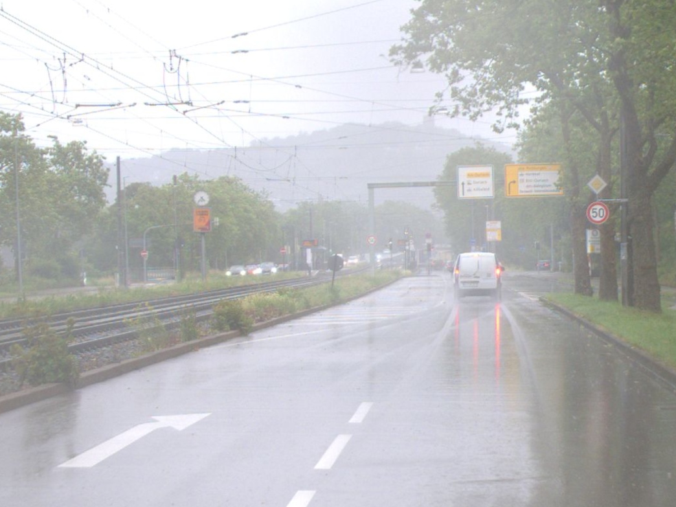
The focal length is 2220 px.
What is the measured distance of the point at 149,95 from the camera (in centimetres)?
1922

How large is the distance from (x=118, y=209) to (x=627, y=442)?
4208cm

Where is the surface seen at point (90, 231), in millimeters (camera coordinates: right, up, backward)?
(-2113, 185, -19049)

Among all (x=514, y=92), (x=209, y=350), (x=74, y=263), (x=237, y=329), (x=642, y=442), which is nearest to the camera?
(x=74, y=263)

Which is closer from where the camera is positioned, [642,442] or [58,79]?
[58,79]

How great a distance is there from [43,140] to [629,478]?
1676 inches

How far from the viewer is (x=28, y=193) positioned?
19.0 metres

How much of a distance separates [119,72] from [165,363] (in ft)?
39.0

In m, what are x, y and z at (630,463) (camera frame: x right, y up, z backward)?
(7.90, -5.66, -59.64)

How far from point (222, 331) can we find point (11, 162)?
2080cm

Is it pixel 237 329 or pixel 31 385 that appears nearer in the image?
pixel 31 385

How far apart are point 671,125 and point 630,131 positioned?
1214mm

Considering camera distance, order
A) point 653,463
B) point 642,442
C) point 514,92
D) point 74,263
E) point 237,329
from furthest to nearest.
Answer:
point 514,92
point 642,442
point 653,463
point 237,329
point 74,263

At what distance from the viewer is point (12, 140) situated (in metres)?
19.0

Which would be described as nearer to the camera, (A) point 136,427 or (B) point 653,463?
(A) point 136,427

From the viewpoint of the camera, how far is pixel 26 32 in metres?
19.0

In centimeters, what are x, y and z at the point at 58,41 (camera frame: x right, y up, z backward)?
(-238, 179, -1906)

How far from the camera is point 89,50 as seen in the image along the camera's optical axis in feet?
62.6

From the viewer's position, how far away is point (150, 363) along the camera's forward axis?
29673 millimetres

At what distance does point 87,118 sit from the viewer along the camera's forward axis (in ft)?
62.9

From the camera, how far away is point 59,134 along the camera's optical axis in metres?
19.1

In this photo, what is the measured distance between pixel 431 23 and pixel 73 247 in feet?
185

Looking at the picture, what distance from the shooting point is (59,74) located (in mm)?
19000
